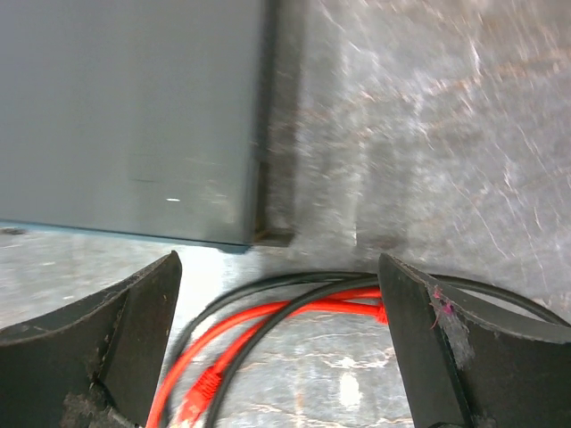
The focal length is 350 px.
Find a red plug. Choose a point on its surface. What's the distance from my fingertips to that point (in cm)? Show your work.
Where the fingertips would meet: pixel (279, 263), depth ≈ 14.9 cm
Red plug: pixel (199, 396), depth ≈ 20.3 cm
Ahead = object depth - fingertip depth = 20.3 - 14.9 = 5.4 cm
Right of the fingertips ≈ -4.8 cm
Down from the fingertips ≈ 8.6 cm
Straight-line distance = √(ahead² + right² + down²) = √(5.4² + (-4.8)² + 8.6²) = 11.2 cm
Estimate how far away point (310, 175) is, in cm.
20.3
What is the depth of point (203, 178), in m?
0.166
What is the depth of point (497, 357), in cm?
6.8
